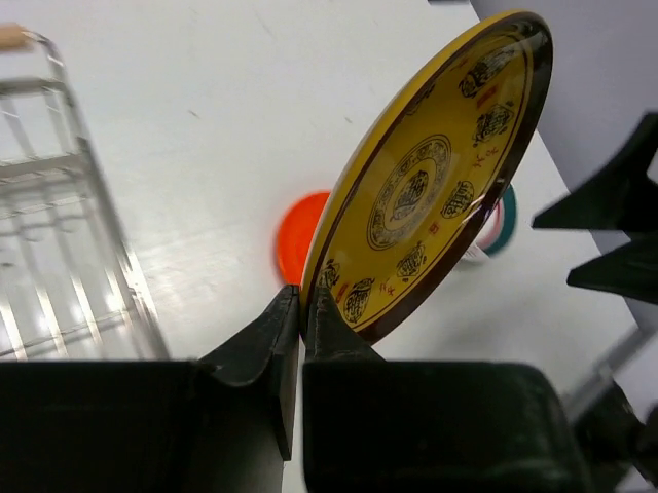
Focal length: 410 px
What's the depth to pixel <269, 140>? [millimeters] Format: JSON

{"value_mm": 488}

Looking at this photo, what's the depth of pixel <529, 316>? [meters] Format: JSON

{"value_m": 0.595}

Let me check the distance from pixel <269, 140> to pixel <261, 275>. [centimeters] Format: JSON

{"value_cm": 16.8}

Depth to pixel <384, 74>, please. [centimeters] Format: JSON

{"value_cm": 59.7}

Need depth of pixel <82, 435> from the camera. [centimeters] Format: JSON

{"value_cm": 3.1}

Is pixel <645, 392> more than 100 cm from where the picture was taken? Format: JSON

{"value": false}

